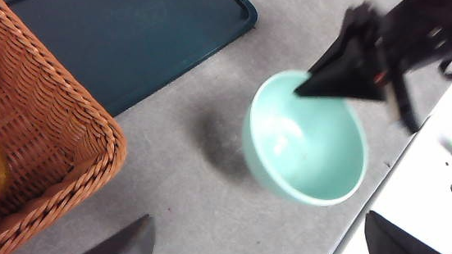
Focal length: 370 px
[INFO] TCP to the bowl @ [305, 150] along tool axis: 25.2 cm
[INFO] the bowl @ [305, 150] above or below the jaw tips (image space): above
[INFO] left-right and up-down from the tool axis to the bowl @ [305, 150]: right: 4.5 cm, then down: 8.1 cm
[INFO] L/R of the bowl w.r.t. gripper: right
